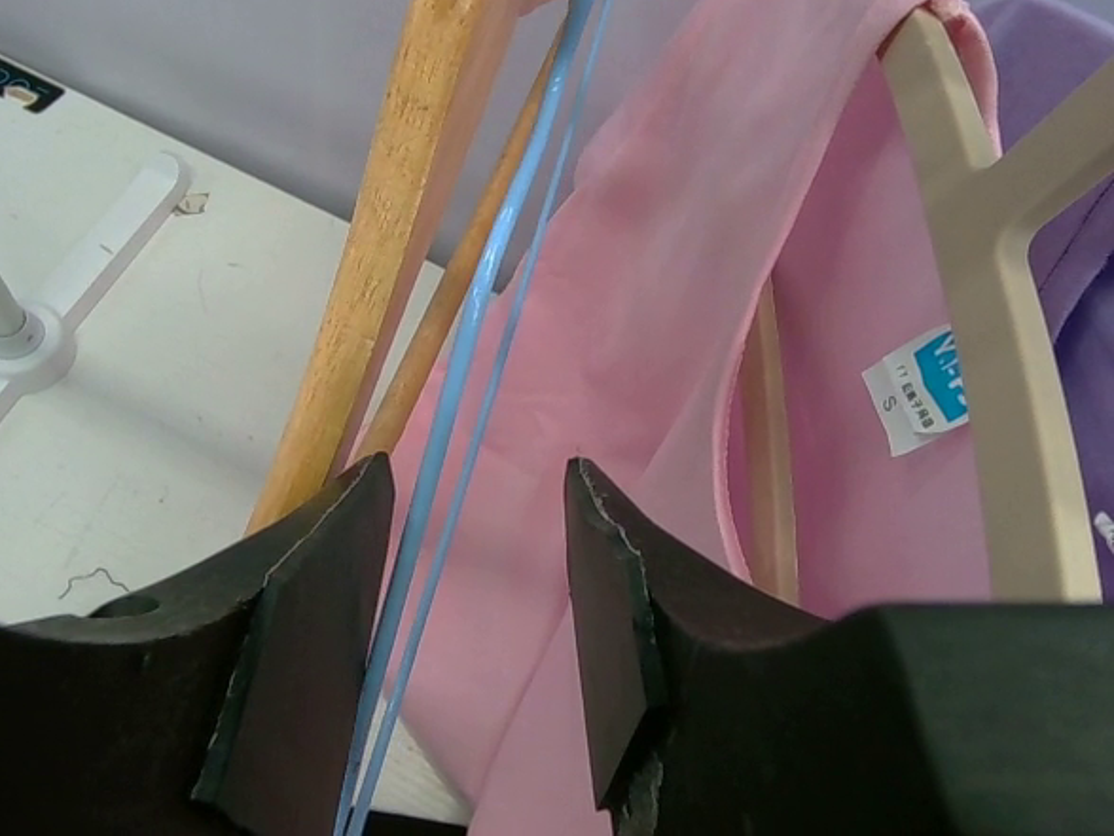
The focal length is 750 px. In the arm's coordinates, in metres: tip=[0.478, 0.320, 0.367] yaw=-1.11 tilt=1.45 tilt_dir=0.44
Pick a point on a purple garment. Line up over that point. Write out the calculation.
Purple garment: at (1048, 44)
Going straight down, the gripper lands at: (409, 722)
Offset right in the image ≈ 0.193 m
Offset up in the image ≈ 0.173 m
Image right, in the arm's axes = (cos(yaw), sin(yaw)) = (cos(-1.11), sin(-1.11)) = (0.445, -0.896)
Image up, in the arm's axes = (-sin(yaw), cos(yaw)) = (0.896, 0.445)
Move = offset right · image right + offset up · image up = 0.193 · (0.445, -0.896) + 0.173 · (0.896, 0.445) = (0.241, -0.096) m
Target = tip + move = (0.478, 0.320) + (0.241, -0.096) = (0.719, 0.224) m
Distance to move = √(0.241² + (-0.096)²) = 0.259 m
Lined up to begin with (within 0.02 m)? 0.259 ≥ 0.02, so no
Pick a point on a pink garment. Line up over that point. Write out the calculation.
Pink garment: at (717, 173)
Going straight down, the gripper lands at: (409, 722)
Offset right in the image ≈ 0.094 m
Offset up in the image ≈ 0.159 m
Image right, in the arm's axes = (cos(yaw), sin(yaw)) = (cos(-1.11), sin(-1.11)) = (0.445, -0.896)
Image up, in the arm's axes = (-sin(yaw), cos(yaw)) = (0.896, 0.445)
Move = offset right · image right + offset up · image up = 0.094 · (0.445, -0.896) + 0.159 · (0.896, 0.445) = (0.184, -0.013) m
Target = tip + move = (0.478, 0.320) + (0.184, -0.013) = (0.662, 0.307) m
Distance to move = √(0.184² + (-0.013)²) = 0.184 m
Lined up to begin with (within 0.02 m)? 0.184 ≥ 0.02, so no
